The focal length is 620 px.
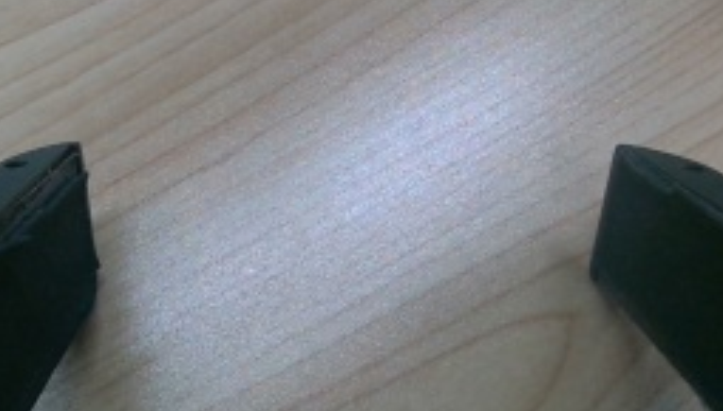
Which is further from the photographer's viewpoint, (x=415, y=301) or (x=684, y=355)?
(x=415, y=301)

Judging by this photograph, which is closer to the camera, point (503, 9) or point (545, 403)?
point (545, 403)

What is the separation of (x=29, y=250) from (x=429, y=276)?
0.199ft

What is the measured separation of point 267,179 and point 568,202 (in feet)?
0.173

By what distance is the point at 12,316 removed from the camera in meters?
0.066

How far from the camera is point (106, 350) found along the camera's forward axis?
93mm

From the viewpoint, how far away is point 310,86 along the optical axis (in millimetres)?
116

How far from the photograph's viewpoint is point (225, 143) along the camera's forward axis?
0.109 meters

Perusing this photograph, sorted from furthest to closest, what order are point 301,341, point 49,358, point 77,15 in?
point 77,15
point 301,341
point 49,358

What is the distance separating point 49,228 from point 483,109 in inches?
3.09

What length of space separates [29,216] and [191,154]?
0.040 meters

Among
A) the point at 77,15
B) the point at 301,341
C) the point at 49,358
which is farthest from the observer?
the point at 77,15

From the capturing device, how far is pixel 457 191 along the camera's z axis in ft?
0.361

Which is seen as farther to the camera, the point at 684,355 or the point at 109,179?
the point at 109,179

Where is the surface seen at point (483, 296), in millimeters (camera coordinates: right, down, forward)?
(20, 15, 103)

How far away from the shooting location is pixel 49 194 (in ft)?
0.248

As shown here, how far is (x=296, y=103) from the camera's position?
4.48 inches

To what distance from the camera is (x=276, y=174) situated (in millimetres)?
108

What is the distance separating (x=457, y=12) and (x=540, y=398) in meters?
0.075

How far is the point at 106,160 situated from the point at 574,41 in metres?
0.093

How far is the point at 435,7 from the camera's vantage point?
126 millimetres

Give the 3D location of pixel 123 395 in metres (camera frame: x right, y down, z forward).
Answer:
(-0.036, 0.029, 0.091)

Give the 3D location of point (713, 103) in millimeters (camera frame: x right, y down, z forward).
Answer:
(67, -20, 123)
